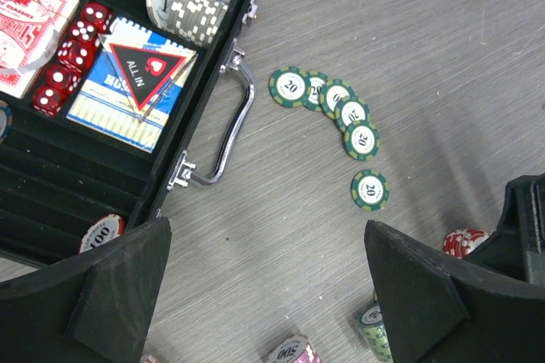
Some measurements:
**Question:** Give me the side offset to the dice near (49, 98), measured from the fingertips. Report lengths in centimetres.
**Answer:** left: 15.9

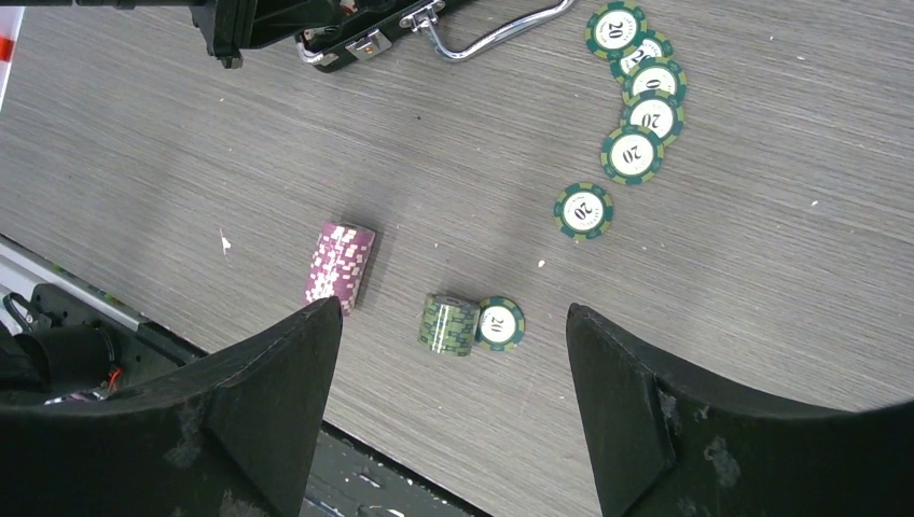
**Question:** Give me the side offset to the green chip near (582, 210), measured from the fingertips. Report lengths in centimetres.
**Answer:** right: 8.8

